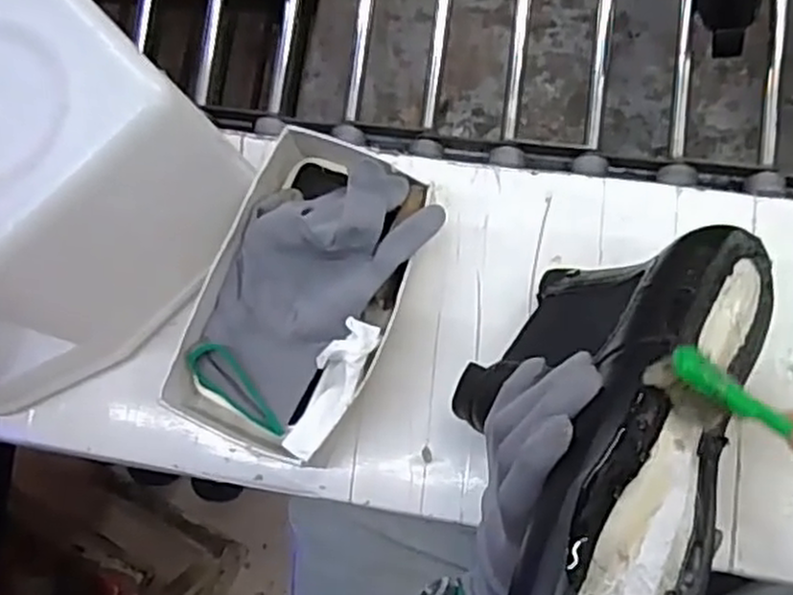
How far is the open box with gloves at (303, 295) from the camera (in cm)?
46.0
